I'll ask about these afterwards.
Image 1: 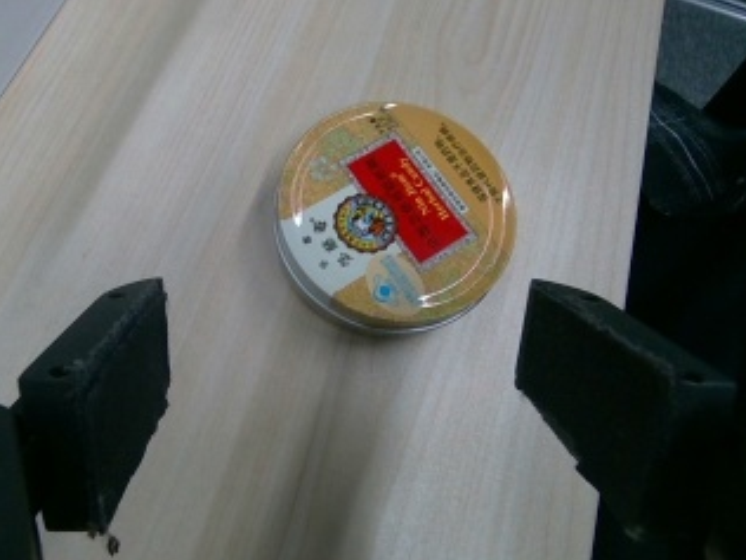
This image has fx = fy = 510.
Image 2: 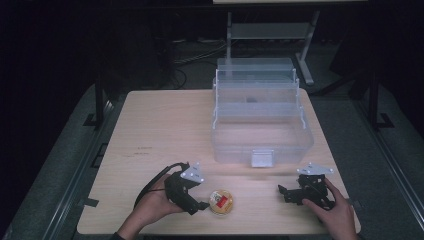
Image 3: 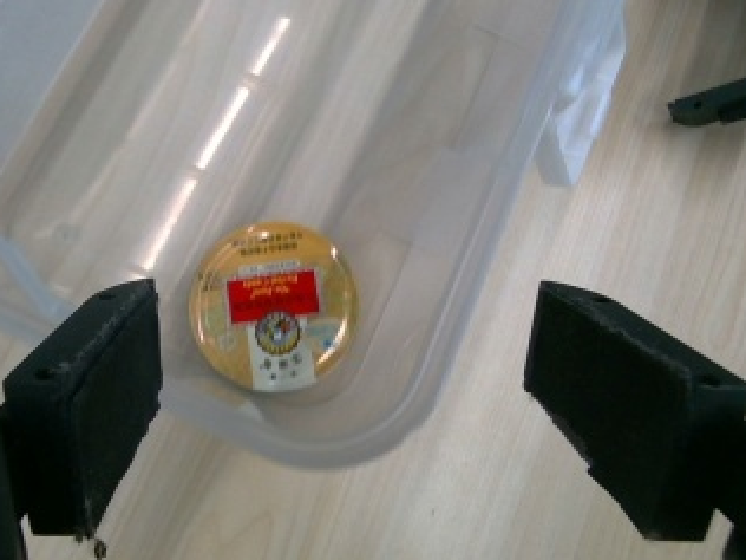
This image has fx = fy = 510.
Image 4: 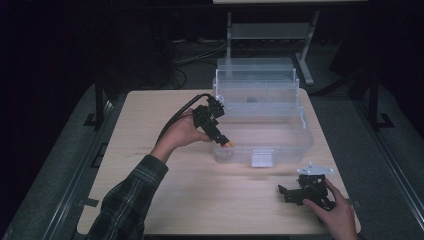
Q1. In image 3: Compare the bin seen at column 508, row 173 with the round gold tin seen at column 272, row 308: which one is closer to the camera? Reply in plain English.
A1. The closer one is the round gold tin.

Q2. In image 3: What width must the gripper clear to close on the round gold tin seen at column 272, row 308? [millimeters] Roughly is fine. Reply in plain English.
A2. Close to 69 mm.

